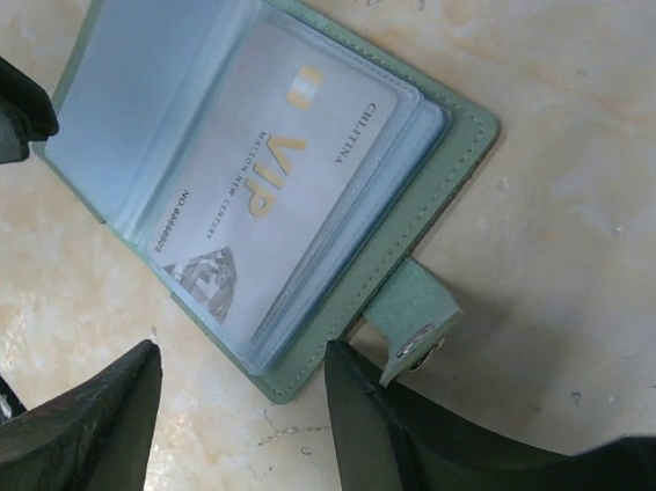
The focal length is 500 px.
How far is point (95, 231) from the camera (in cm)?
21.1
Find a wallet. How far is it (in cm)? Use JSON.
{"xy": [267, 153], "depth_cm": 15.1}
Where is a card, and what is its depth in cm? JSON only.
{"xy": [300, 109], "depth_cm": 14.4}
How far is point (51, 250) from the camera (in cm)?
22.8
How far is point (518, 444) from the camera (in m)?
0.073
